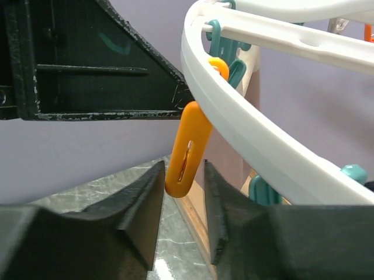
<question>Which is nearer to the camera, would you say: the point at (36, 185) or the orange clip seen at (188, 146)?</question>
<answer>That would be the orange clip seen at (188, 146).</answer>
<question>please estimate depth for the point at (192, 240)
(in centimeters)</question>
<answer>Close to 50.5 centimeters.</answer>
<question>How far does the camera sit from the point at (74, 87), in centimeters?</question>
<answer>Close to 11.4 centimeters.</answer>
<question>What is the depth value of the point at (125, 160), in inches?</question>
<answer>Maybe 25.7 inches.</answer>
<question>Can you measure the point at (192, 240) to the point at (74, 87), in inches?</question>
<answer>Straight line: 18.5 inches.</answer>
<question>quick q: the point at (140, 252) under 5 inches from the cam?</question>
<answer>yes</answer>
